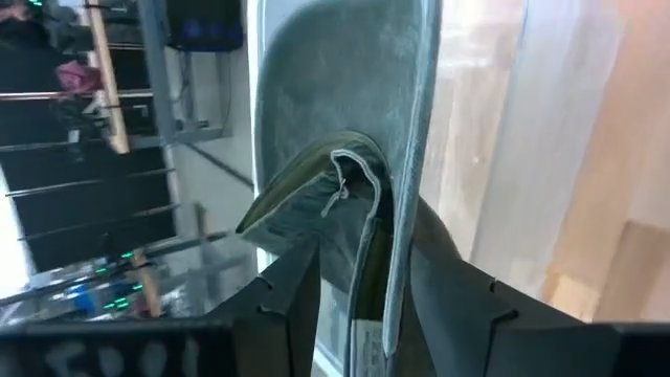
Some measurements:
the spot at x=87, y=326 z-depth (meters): 0.04
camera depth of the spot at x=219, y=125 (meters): 2.96
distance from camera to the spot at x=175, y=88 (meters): 2.69
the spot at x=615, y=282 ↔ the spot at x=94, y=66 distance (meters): 2.83
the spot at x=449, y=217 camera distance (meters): 0.32
